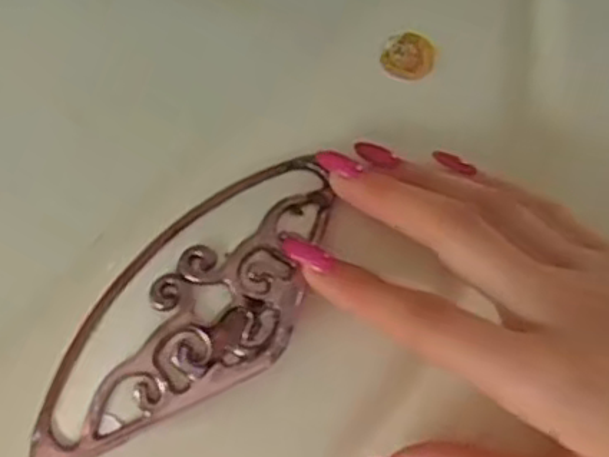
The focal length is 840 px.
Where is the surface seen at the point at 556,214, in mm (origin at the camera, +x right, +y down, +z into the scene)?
(80, -5, 264)

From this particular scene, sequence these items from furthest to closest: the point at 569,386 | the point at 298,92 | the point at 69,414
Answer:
the point at 298,92 → the point at 69,414 → the point at 569,386

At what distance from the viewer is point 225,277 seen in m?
0.256

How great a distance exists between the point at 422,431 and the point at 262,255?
71 mm

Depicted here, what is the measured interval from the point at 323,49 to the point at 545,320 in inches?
11.07

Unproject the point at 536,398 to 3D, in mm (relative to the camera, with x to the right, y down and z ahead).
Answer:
(62, 45, 224)

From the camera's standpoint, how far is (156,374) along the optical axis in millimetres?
245

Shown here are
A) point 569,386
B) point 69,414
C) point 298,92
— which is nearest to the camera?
point 569,386

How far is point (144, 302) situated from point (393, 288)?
7.4cm

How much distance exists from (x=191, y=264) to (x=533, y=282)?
3.99 inches

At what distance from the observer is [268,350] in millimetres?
248

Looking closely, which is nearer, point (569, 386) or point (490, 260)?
point (569, 386)

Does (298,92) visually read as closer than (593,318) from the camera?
No

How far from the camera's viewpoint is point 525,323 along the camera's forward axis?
9.40 inches

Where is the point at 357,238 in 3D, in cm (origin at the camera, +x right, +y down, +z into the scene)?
(1.7, 0.3, 27.3)

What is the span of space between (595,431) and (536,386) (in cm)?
1.9

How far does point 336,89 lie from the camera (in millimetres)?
499

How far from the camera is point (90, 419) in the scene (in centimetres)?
24.3

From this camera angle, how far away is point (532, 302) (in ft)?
0.785

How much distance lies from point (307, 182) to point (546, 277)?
84 mm

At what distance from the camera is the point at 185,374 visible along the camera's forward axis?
246mm

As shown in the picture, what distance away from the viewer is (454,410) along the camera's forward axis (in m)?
0.243
